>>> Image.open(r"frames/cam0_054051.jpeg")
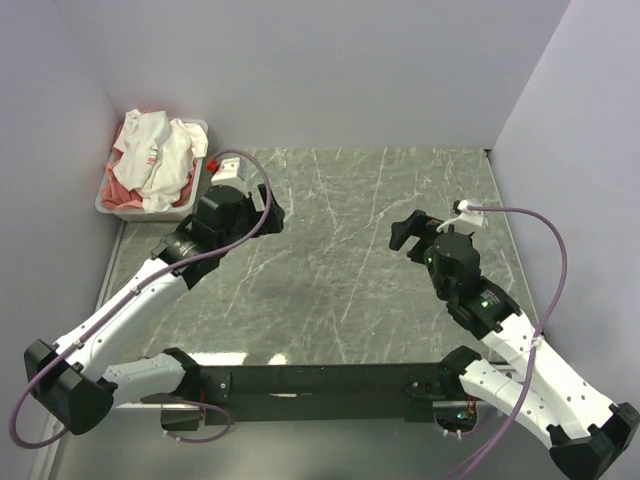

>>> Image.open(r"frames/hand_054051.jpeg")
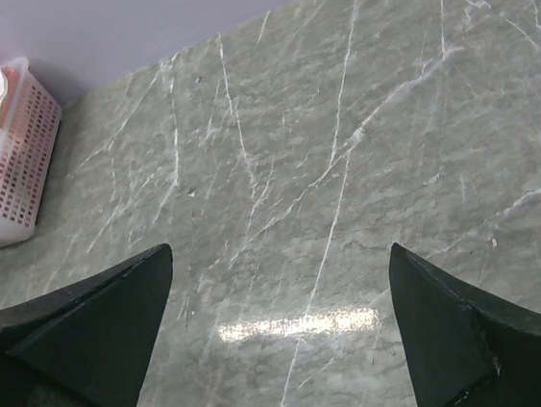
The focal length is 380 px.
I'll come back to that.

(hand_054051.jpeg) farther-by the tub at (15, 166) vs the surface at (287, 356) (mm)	257
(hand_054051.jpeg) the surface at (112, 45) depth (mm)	662
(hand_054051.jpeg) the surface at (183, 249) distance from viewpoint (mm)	491
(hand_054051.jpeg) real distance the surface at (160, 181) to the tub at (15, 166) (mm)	266
